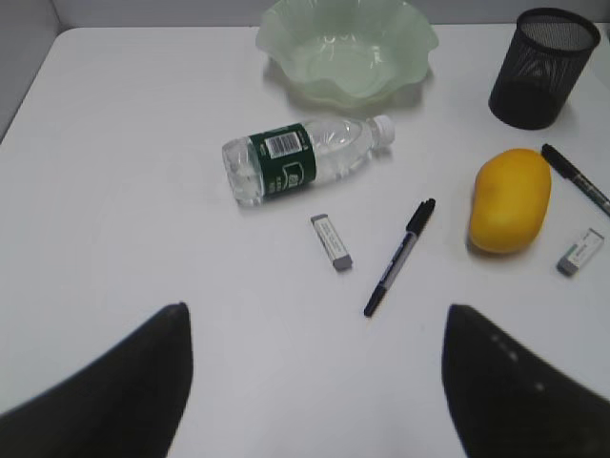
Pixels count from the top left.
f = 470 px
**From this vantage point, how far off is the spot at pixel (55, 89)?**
about 0.571 metres

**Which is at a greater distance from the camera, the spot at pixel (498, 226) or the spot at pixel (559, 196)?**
the spot at pixel (559, 196)

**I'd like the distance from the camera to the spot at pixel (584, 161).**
about 0.502 metres

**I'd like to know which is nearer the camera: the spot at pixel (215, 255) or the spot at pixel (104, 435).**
the spot at pixel (104, 435)

